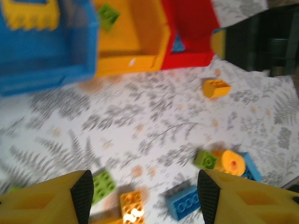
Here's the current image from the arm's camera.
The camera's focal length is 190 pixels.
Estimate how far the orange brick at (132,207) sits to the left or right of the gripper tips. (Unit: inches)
Left by 0.6 in
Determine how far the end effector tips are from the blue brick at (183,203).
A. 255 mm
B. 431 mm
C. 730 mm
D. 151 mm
A.
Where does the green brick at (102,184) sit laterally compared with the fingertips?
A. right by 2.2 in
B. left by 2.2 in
B.
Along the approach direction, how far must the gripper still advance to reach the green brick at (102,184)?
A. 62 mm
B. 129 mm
B.
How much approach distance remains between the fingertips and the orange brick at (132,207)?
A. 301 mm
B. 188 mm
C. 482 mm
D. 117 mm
D.
